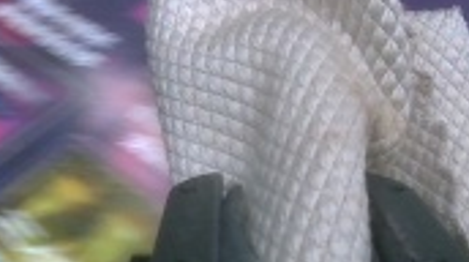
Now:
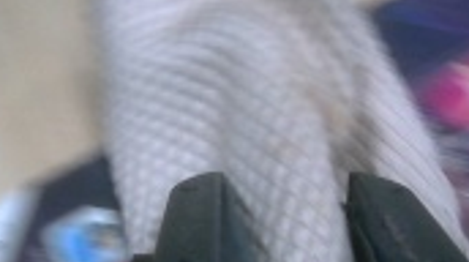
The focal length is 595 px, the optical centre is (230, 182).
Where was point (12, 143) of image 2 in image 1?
out of view
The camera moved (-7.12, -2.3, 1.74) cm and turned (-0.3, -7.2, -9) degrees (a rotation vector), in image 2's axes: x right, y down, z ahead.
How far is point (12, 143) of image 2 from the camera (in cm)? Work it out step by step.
In image 1: out of view, so can't triangulate
Depth by eye: about 14.2 cm
